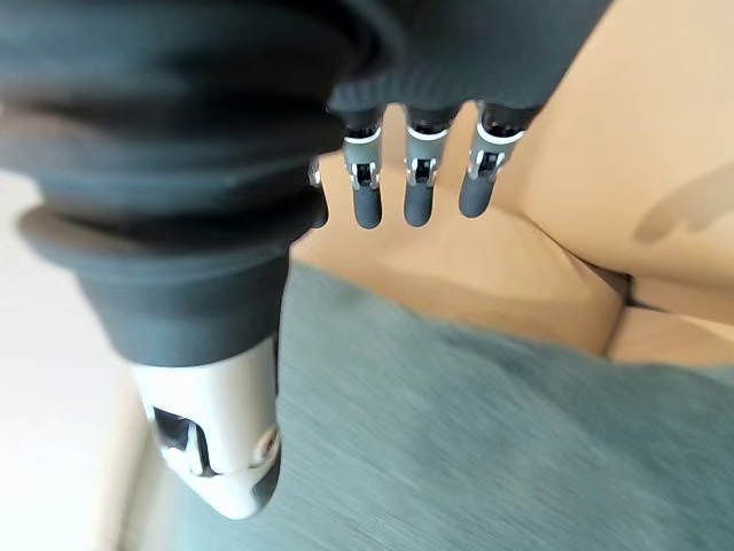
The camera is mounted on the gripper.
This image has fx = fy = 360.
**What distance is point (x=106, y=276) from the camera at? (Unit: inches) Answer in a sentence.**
Point (x=106, y=276) appears at a camera distance of 1.8 inches.

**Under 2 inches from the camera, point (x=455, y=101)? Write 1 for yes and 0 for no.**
0

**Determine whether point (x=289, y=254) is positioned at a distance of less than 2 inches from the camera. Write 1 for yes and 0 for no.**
0

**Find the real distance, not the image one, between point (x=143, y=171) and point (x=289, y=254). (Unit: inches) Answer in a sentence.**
The vector from point (x=143, y=171) to point (x=289, y=254) has a length of 1.1 inches.

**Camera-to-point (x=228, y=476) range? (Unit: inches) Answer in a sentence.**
In this image, the depth of point (x=228, y=476) is roughly 2.8 inches.

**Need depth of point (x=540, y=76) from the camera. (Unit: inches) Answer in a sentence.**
The estimated depth of point (x=540, y=76) from the camera is 2.6 inches.

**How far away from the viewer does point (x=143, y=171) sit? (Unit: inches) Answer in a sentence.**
Relative to the camera, point (x=143, y=171) sits at a depth of 1.6 inches.

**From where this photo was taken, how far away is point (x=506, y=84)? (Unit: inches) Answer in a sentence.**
The estimated depth of point (x=506, y=84) from the camera is 2.5 inches.

